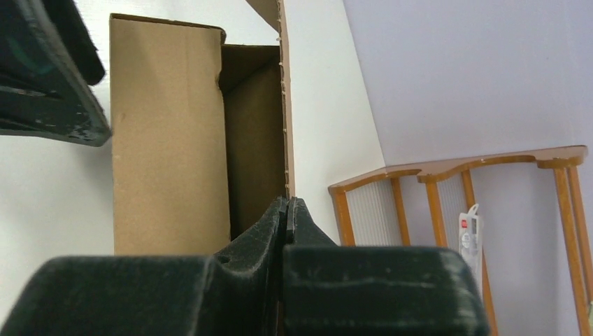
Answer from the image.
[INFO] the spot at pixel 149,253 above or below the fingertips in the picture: below
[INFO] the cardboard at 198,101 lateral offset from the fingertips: left by 53 mm
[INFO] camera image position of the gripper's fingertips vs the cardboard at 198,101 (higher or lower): lower
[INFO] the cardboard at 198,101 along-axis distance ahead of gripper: 57 mm
